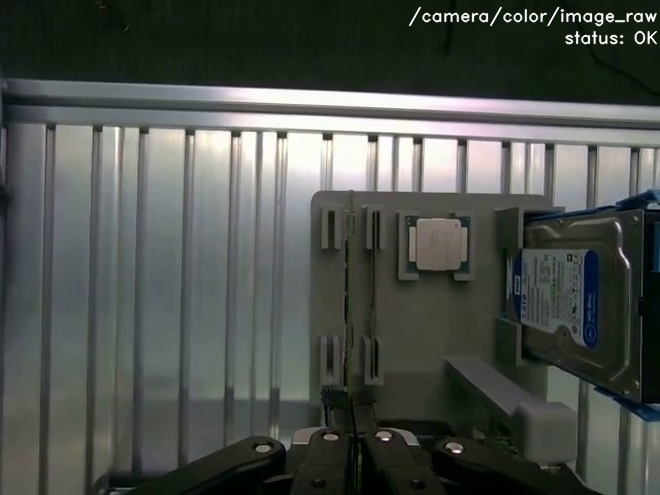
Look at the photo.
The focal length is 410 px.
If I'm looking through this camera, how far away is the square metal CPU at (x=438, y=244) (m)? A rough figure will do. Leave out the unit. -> 0.34
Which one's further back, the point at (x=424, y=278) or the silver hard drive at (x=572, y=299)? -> point at (x=424, y=278)
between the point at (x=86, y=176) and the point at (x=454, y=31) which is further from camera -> point at (x=454, y=31)
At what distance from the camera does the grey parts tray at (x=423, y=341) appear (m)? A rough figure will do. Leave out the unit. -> 0.35
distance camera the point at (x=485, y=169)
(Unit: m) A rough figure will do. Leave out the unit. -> 0.36
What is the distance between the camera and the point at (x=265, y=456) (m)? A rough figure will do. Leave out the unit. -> 0.10
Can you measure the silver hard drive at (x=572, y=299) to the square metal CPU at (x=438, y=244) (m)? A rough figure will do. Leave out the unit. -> 0.11
